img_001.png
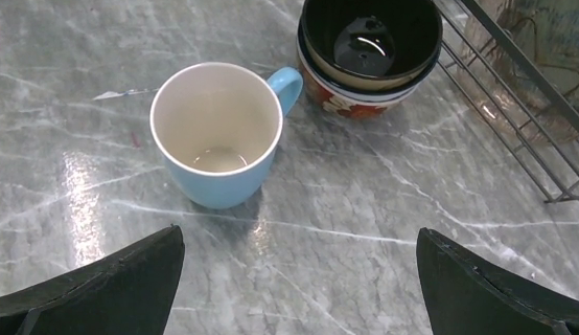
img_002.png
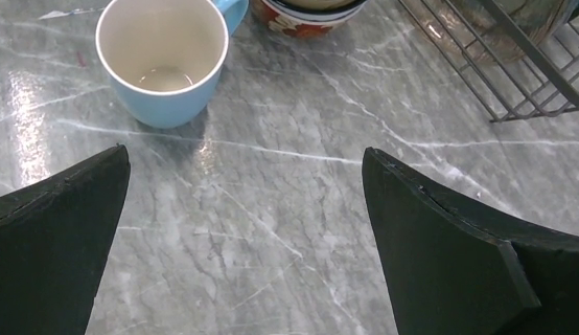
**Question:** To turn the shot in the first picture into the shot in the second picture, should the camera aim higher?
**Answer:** No.

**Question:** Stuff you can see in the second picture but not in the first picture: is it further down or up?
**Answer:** Down.

